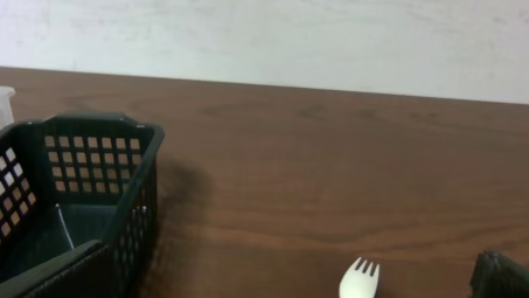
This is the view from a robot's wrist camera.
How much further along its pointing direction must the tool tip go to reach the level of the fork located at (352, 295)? The fork located at (352, 295): 13.7 centimeters.
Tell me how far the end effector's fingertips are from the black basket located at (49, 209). approx 32.8 centimeters
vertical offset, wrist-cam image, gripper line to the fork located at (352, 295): Around 15.3 centimeters down, I think.
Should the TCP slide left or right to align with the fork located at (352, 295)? Confirmed: right.
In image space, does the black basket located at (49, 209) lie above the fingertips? Yes.
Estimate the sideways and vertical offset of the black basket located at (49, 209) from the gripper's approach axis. It's 21.8 centimeters left and 12.9 centimeters down.
